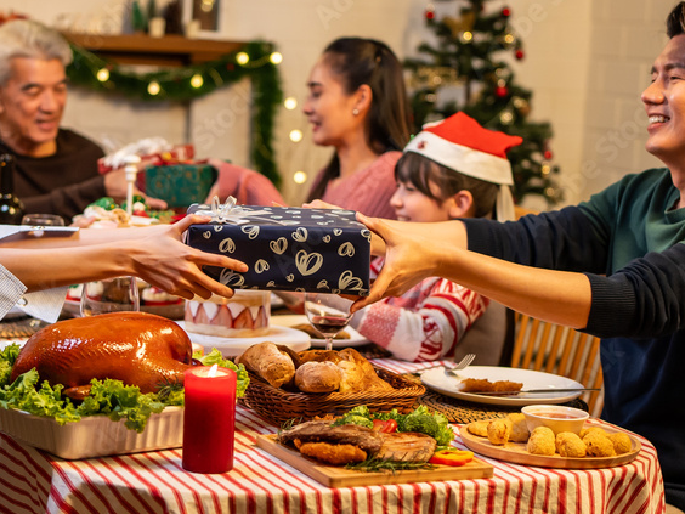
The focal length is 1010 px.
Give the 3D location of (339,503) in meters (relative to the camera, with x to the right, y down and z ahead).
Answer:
(0.00, 0.32, 1.30)

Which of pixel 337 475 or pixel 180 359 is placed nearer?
pixel 337 475

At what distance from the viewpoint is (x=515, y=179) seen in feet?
16.8

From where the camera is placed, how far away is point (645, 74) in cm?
534

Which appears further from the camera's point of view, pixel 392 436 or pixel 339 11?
pixel 339 11

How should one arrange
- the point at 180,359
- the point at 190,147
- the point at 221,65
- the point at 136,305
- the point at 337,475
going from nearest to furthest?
the point at 337,475, the point at 180,359, the point at 136,305, the point at 190,147, the point at 221,65

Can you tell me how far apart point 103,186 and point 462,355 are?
6.13ft

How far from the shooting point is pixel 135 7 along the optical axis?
202 inches

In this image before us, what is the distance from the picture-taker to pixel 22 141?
13.6 ft

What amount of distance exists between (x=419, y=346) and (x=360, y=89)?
1560 millimetres

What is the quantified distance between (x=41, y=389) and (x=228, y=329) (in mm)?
705

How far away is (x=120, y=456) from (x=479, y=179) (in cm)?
162

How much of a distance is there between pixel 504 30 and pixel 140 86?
1.89 meters

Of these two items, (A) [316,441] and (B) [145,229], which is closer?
(A) [316,441]

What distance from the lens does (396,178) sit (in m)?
2.94

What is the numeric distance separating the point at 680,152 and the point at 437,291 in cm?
66

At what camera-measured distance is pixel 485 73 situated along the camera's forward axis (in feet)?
16.8

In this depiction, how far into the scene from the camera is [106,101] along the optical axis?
5371 mm

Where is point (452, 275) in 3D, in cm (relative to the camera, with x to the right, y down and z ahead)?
(20, 3, 185)

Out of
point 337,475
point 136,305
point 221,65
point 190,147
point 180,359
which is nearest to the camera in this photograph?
point 337,475

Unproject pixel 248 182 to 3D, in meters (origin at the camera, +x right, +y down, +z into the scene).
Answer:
(-0.30, -0.24, 3.22)

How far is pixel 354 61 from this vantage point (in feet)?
11.6

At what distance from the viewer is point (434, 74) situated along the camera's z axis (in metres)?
5.19
